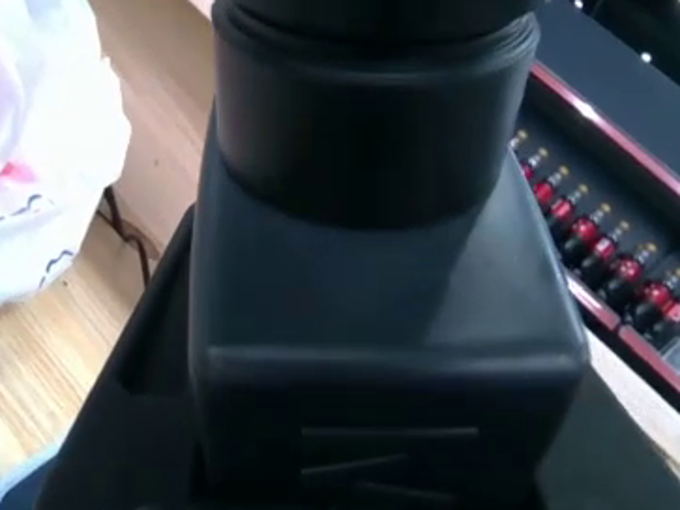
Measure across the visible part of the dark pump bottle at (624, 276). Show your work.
True size ≈ 17.7 cm
Opposite edges: (610, 304), (639, 250)
Size in the image = √((639 - 610)² + (304 - 250)²) = 61 px
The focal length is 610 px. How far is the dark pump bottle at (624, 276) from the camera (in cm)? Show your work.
Depth = focal length · true size / size in the image = 610 · 17.7 / 61 = 177.0 cm
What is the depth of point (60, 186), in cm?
28.3
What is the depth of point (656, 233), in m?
1.696
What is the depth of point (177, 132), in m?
0.506
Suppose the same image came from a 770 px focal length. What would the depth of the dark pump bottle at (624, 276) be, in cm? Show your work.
Depth = focal length · true size / size in the image = 770 · 17.7 / 61 = 223.4 cm
